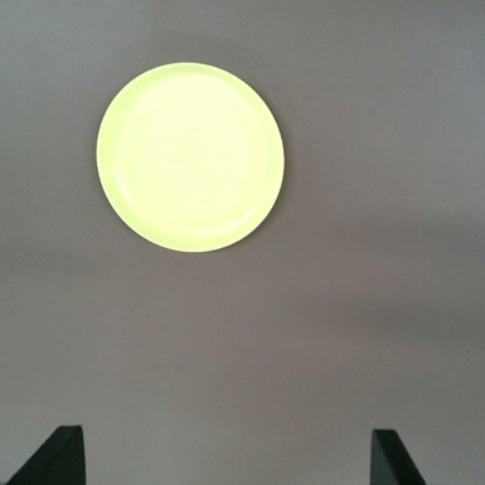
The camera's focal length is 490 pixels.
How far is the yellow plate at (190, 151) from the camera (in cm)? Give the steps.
True size ≈ 18.6 cm
Edges: (190, 63), (190, 251)
Apparent size = 251 - 63 = 188 px
Depth = focal length · true size / apparent size = 490 · 18.6 / 188 = 48.5 cm
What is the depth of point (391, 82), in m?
0.476
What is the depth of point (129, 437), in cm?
60.2
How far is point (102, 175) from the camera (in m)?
0.490
